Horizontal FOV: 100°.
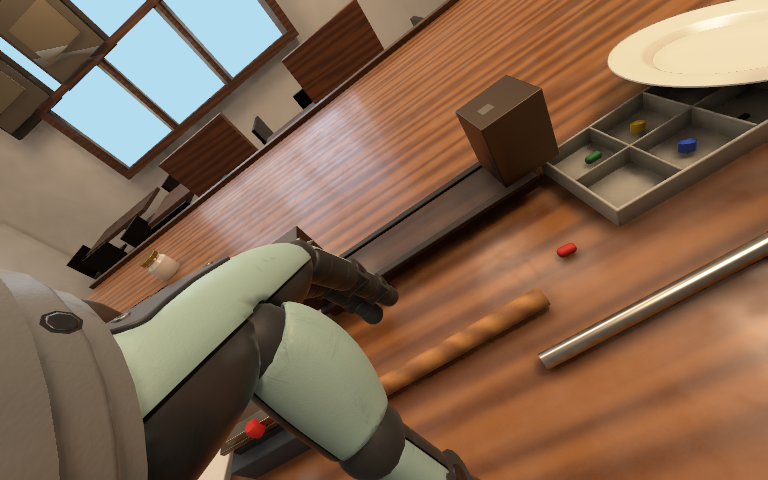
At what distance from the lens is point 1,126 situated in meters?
3.19

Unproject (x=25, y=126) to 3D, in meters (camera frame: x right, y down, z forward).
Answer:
(-3.595, -1.138, 3.271)

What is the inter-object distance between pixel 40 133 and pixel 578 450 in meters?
5.09

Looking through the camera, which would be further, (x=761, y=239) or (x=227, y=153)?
(x=227, y=153)

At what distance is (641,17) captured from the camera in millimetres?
559

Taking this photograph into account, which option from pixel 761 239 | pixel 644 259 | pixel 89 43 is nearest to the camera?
pixel 761 239

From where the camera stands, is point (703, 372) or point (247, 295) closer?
point (247, 295)

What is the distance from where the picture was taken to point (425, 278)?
466 mm

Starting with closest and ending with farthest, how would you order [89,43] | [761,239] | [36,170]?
1. [761,239]
2. [89,43]
3. [36,170]

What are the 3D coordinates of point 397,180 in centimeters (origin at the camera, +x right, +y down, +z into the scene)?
(2.8, -12.2, 66.7)

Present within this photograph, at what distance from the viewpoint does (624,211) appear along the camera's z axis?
0.34m

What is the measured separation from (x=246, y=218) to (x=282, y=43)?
10.114 feet

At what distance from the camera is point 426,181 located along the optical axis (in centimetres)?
61.0

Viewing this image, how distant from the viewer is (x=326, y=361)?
7.4cm

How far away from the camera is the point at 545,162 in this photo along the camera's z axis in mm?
432

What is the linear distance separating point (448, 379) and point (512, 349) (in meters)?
0.08

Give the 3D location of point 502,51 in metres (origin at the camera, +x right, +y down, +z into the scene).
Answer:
(0.277, -0.440, 0.762)

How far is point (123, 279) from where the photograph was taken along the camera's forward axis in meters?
1.37

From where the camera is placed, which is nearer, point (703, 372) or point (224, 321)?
point (224, 321)

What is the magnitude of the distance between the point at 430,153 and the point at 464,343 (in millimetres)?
421

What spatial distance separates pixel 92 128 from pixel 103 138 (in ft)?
0.40

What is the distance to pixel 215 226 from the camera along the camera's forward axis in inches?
44.53

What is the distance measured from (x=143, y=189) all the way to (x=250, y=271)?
492.9 cm
